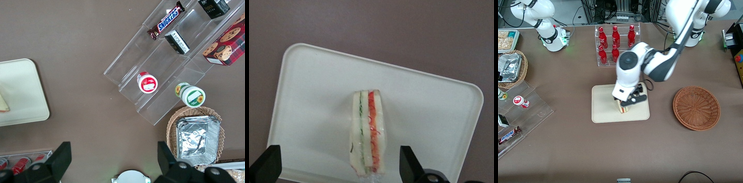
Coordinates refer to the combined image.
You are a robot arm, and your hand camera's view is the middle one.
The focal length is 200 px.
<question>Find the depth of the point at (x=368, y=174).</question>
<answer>0.298 m.</answer>
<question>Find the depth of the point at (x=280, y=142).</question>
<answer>0.382 m.</answer>
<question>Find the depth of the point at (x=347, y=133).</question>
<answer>0.390 m.</answer>
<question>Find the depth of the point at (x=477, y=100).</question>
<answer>0.399 m.</answer>
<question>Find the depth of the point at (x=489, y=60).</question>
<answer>0.389 m.</answer>
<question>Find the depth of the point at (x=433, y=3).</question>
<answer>0.363 m.</answer>
